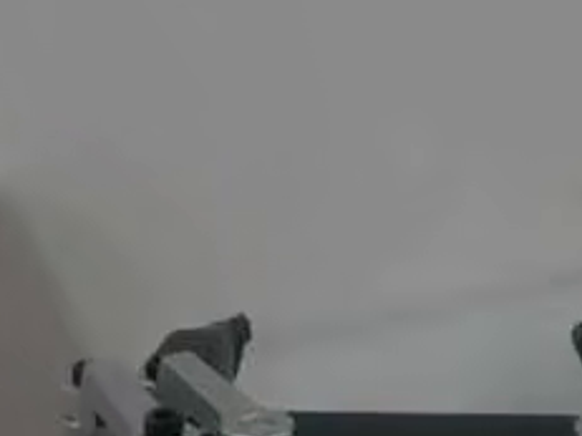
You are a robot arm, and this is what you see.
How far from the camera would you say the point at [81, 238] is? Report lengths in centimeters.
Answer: 75.5 cm.
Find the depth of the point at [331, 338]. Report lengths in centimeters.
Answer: 73.6 cm.
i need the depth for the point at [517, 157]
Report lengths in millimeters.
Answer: 693 mm.
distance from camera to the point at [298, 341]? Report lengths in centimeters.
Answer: 75.0 cm.
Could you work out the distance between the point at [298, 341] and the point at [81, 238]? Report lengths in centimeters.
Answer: 21.0 cm.
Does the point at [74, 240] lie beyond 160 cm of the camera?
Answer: No.
